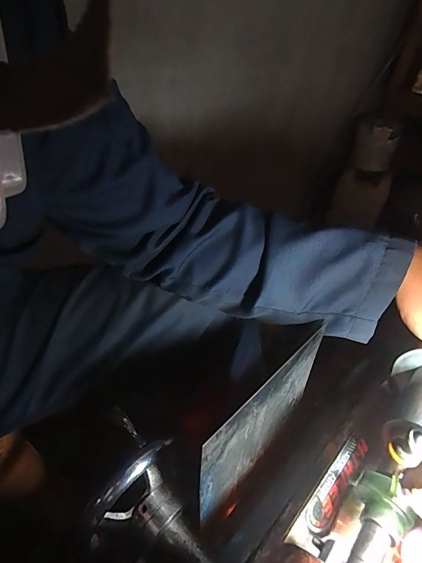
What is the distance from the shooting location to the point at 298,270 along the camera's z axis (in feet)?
1.015

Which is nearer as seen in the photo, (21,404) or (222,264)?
(222,264)

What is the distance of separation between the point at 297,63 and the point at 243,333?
126.0cm

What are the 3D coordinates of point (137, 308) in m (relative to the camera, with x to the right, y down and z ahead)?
(-0.090, 0.032, 0.395)

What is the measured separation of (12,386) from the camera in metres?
0.419

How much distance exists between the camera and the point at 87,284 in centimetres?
40.5

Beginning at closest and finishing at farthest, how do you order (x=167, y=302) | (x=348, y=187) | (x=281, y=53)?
1. (x=167, y=302)
2. (x=281, y=53)
3. (x=348, y=187)

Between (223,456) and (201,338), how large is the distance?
20.0cm

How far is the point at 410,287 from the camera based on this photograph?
0.273 metres

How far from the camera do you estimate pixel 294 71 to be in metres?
1.300

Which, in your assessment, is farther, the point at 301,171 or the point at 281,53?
the point at 301,171

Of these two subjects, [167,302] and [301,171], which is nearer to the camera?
[167,302]

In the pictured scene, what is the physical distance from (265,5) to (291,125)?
61.7 centimetres

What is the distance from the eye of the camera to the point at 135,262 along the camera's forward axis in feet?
1.105

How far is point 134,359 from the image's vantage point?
1.487 ft

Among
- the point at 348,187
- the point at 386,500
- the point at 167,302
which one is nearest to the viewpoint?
the point at 386,500

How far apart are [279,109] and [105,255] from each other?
1529mm

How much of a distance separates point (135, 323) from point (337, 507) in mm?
272

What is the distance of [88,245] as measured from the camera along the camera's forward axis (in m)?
0.329

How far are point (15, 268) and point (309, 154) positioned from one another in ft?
5.687

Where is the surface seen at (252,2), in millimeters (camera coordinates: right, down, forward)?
(137, -931, 1080)

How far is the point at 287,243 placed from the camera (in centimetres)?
30.7

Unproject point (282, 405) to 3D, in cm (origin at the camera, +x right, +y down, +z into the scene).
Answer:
(7.4, 12.9, 33.7)
